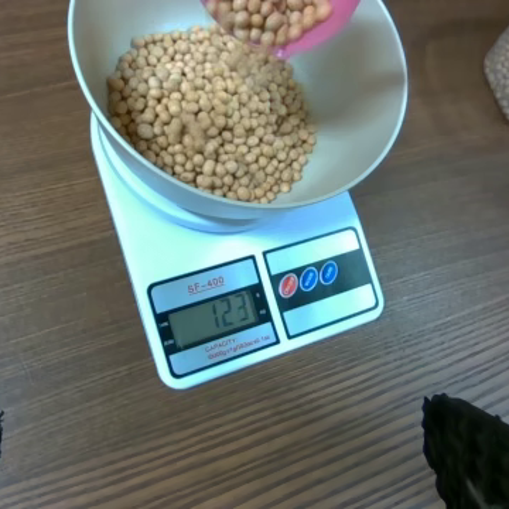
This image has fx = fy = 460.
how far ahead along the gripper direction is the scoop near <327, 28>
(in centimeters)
Roughly 13.6 centimeters
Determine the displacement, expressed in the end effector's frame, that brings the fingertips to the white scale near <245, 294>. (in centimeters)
Right by 1.3 centimeters; down by 6.9 centimeters; forward by 16.5 centimeters
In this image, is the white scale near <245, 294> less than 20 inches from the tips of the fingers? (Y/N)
Y
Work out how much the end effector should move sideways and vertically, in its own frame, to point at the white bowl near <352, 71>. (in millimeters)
Right by 75 millimeters; up by 52 millimeters
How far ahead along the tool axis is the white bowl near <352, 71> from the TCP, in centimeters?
Roughly 21.4 centimeters
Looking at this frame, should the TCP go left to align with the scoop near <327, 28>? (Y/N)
N
